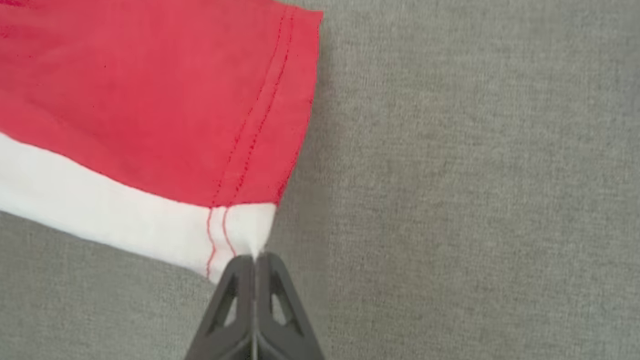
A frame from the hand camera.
Estimate how far from the lens the point at (140,100) is. [cm] Digits only.
Answer:
20.0
Estimate how far from the lens the point at (573,266) is. [cm] Digits only.
Answer:
18.4
Estimate how far from the lens the point at (391,115) is. [cm] Digits only.
Answer:
20.2
